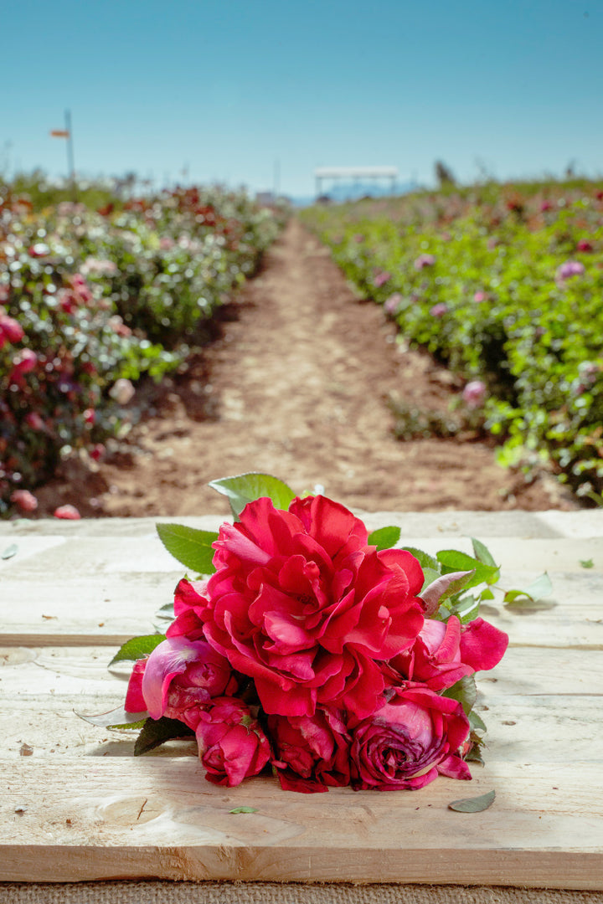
In camera coordinates, the rose bloom seen at <306, 605> has a depth of 45.7 centimeters.
The green leaf seen at <253, 490> is at a depth of 57.5 centimeters.
The width of the bouquet of roses is 17.3 centimeters.
The rose bud seen at <409, 742> is roughly 6.0 centimeters across.
Measured in 3D, the distance from the green leaf seen at <253, 490> to the rose bloom seen at <306, 605> is 13.0 centimeters.
